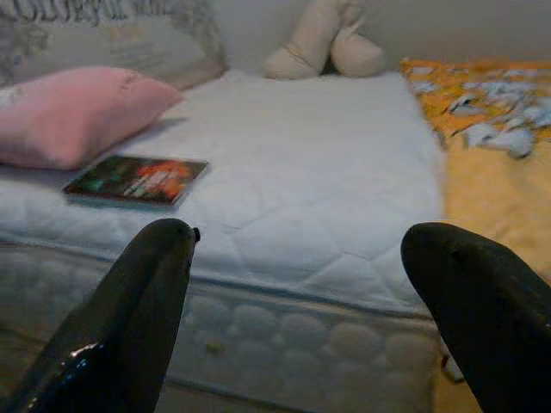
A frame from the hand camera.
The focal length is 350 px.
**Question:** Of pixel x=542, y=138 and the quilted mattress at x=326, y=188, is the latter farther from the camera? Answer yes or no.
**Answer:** No.

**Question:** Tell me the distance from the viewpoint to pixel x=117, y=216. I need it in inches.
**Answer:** 21.3 in.

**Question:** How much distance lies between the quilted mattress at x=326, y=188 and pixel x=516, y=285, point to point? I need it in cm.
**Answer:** 48.4 cm.

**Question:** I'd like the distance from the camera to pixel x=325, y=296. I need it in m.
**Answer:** 0.446 m.

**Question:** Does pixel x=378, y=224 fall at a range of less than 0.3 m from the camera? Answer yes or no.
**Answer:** No.

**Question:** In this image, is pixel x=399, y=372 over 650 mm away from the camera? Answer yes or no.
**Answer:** No.

